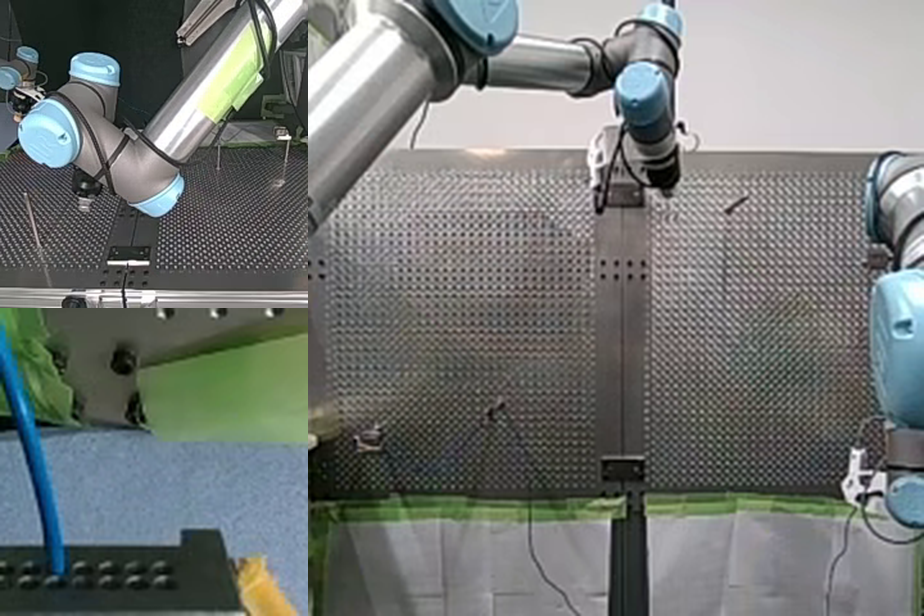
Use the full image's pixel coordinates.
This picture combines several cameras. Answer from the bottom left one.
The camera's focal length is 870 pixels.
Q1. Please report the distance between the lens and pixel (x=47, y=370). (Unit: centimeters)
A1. 36.6 centimeters

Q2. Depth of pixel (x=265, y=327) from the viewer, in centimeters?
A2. 33.4 centimeters

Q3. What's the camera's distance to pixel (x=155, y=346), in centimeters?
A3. 35.2 centimeters

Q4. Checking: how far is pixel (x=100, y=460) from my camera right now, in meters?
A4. 0.407 meters

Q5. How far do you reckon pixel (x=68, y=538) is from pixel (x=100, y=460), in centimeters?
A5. 5.7 centimeters

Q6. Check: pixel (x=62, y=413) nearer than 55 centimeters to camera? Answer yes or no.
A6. yes

